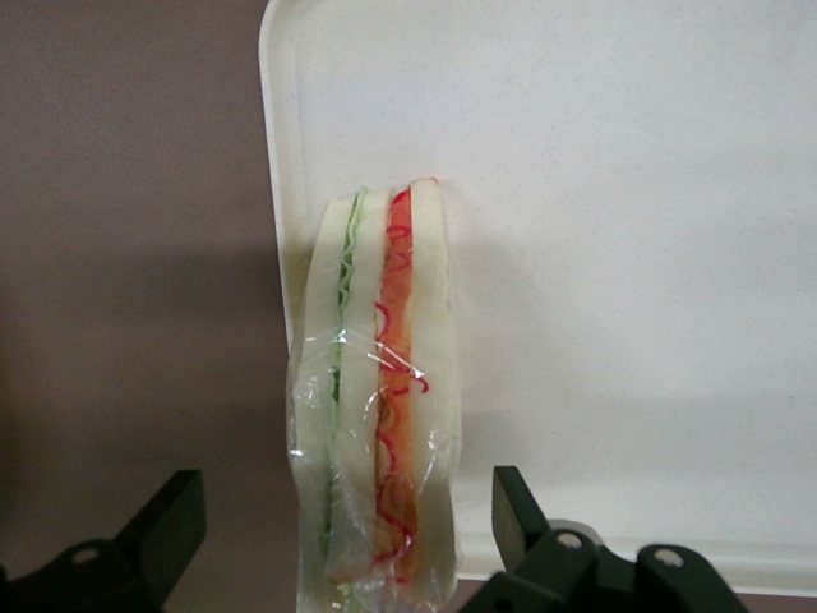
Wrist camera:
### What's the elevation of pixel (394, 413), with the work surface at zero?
roughly 7.5 cm

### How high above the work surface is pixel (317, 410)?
roughly 7.5 cm

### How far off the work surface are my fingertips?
roughly 7.0 cm

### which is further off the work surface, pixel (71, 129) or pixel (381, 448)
pixel (381, 448)

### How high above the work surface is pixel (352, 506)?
roughly 9.1 cm

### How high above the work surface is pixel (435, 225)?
roughly 1.6 cm

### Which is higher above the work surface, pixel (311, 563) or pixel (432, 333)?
pixel (311, 563)

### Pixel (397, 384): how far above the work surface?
roughly 6.9 cm

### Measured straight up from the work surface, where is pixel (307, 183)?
roughly 0.0 cm

